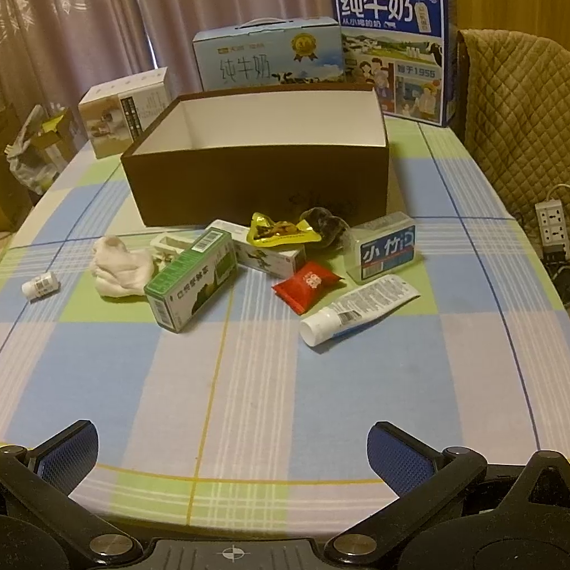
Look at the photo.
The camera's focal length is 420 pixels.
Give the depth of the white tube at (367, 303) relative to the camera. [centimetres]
About 41.0 centimetres
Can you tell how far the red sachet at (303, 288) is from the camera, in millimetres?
About 433 millimetres
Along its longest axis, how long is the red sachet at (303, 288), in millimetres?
About 57 millimetres
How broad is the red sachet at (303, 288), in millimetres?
About 36 millimetres
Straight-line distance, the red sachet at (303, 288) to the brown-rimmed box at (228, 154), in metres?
About 0.188 metres
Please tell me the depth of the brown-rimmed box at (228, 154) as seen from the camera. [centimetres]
About 47.1 centimetres
